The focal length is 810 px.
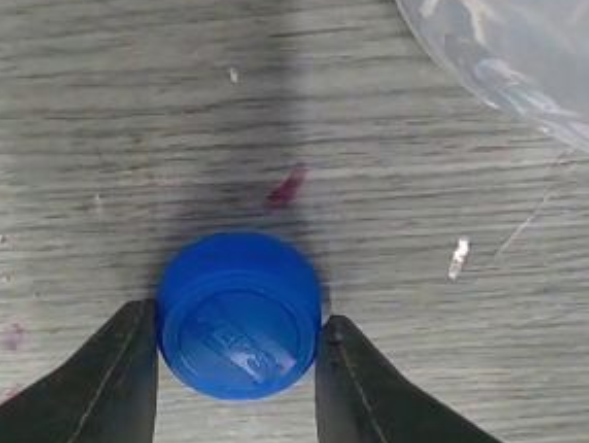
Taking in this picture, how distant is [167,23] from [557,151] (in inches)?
2.76

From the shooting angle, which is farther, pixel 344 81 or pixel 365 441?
pixel 344 81

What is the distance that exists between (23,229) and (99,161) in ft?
0.066

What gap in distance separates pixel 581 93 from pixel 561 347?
0.177 ft

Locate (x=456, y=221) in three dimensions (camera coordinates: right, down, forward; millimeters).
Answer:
(29, 0, 148)

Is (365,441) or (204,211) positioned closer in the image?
(365,441)

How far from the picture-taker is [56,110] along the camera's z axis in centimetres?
13.4

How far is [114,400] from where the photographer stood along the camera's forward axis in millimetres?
101

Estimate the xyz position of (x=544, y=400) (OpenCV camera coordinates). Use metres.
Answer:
(0.052, 0.037, 0.170)

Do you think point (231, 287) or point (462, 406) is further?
point (462, 406)

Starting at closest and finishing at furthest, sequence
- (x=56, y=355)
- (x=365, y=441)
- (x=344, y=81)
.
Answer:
(x=365, y=441), (x=344, y=81), (x=56, y=355)

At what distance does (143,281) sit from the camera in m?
0.150

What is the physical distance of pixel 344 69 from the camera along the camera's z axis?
0.438 ft

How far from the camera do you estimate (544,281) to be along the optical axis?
155mm

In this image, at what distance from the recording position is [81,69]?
0.131 m

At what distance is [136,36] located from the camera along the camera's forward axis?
5.08 inches

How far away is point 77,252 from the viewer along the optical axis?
0.147m

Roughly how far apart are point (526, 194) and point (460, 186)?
0.040 feet

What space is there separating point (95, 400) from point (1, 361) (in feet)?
0.226

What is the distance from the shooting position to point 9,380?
159 millimetres

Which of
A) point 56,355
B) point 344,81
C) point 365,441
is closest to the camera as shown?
point 365,441

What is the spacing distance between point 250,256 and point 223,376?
0.072 feet

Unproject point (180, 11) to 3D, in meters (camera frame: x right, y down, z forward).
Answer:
(-0.018, -0.033, 0.128)
